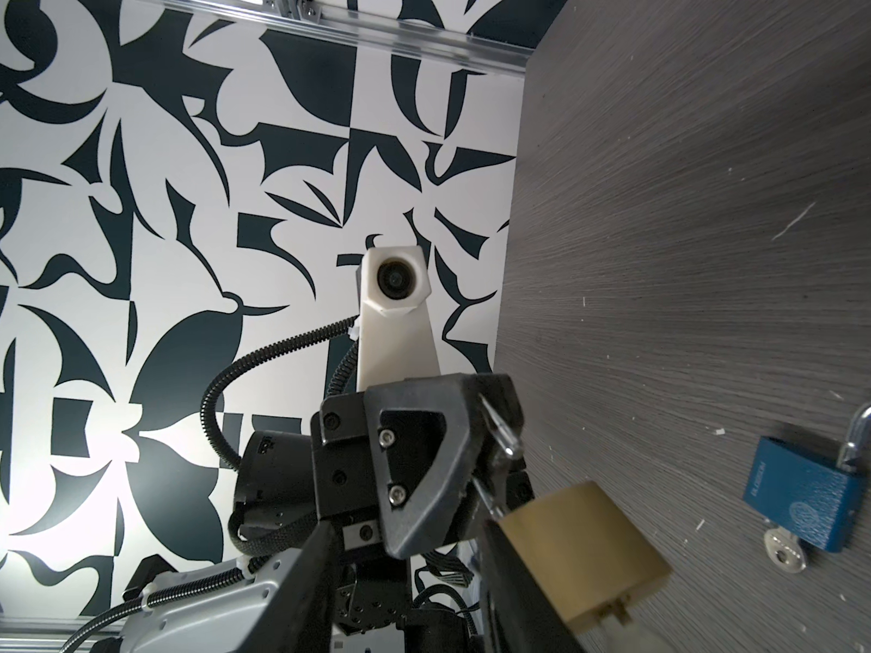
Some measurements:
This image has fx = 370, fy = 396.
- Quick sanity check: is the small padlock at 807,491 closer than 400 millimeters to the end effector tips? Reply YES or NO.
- YES.
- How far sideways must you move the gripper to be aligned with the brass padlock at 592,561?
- Right 45 millimeters.
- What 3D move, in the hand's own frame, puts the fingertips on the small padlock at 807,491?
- Right 184 millimeters; down 48 millimeters; forward 55 millimeters.
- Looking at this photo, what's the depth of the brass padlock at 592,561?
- 87 millimeters.
